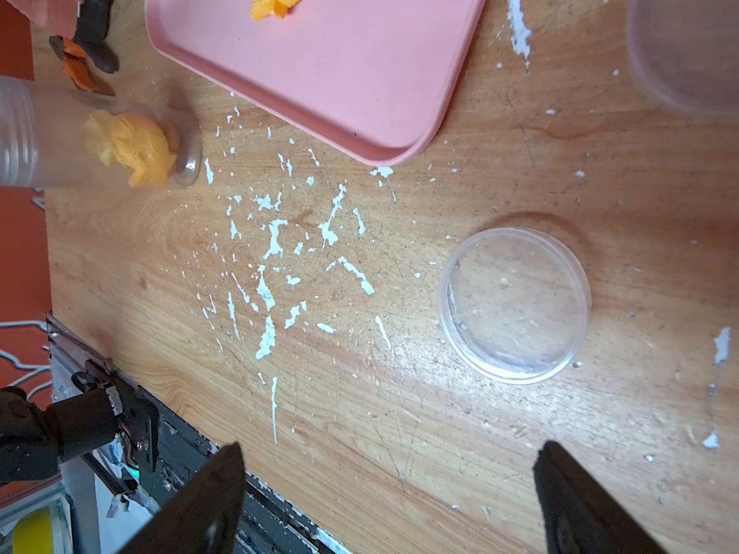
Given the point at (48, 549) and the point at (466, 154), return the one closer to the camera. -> point at (466, 154)
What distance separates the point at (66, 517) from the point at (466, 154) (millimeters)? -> 912
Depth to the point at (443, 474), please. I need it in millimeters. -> 206
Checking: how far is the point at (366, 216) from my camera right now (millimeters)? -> 216
